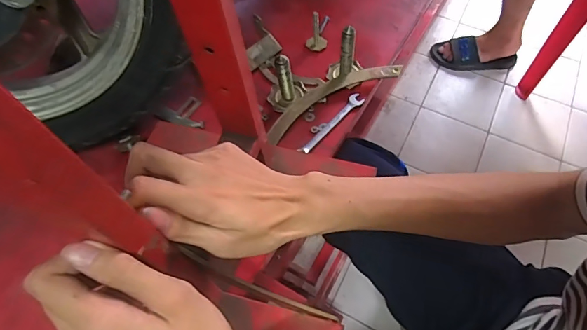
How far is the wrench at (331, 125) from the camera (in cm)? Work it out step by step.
Edge pixels: (300, 151), (361, 95)
Actual size across the line of sight ~ 11.3 cm
Size in pixels = sqrt((361 - 300)**2 + (151 - 95)**2) = 83 px
Focal length ~ 410 px
Depth = focal length * actual size / size in pixels = 410 * 11.3 / 83 = 55.8 cm
